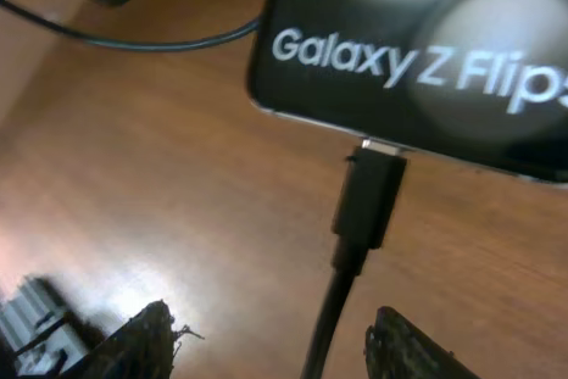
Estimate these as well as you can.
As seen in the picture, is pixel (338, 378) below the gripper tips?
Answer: Yes.
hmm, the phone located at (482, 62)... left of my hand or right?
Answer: Right.
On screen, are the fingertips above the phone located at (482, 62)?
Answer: No.
